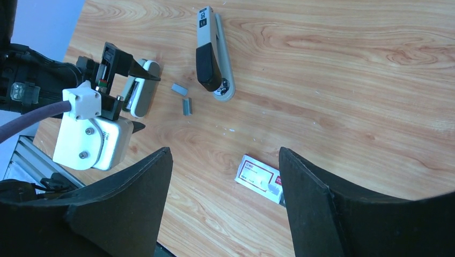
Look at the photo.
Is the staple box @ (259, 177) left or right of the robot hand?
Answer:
right
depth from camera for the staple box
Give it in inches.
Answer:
around 11.9 in
